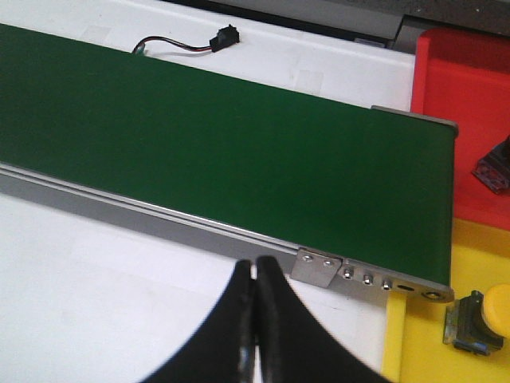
Give the two-axis move, ignoring depth, that centers the gripper on the yellow tray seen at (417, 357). [m] Answer: right: 0.129, down: 0.173
wrist cam: the yellow button above or below the jaws' center line, how far
[m] Answer: down: 0.097
What's the approach distance from the fingertips to the yellow button, in m? Answer: 0.127
Does the yellow button appear on the right-hand side relative to the gripper? Answer: Yes.
